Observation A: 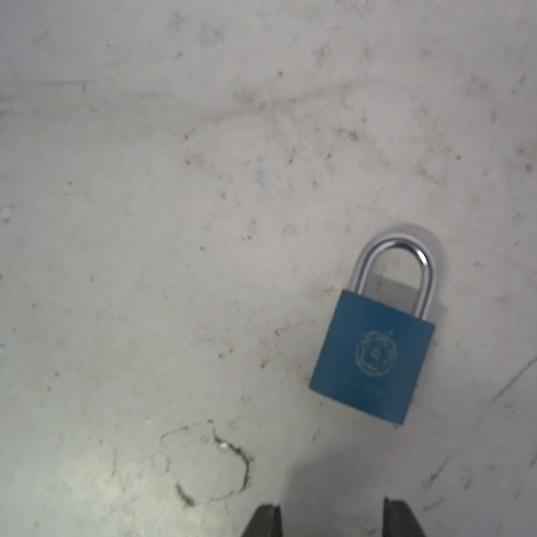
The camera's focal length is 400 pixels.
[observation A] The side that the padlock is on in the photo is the right.
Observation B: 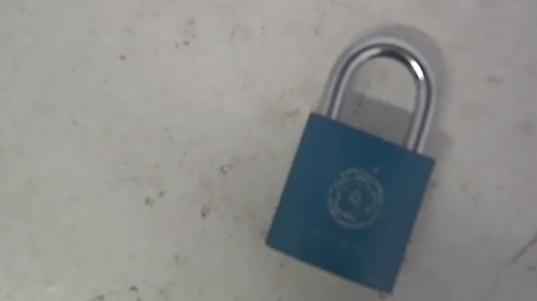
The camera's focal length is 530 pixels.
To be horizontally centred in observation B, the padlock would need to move left.
